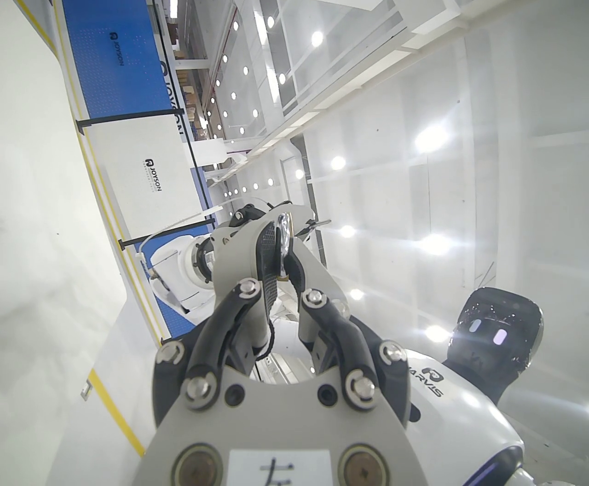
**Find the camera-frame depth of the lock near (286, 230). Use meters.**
Approximately 0.130m.

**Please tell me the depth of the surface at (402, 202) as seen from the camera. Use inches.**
183.6in or so.

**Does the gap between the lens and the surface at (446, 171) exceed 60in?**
Yep.

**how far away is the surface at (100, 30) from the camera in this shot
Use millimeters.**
Looks like 2148mm.

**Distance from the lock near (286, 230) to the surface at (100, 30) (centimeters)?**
Approximately 374.0cm.

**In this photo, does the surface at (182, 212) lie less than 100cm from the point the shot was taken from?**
Nope.

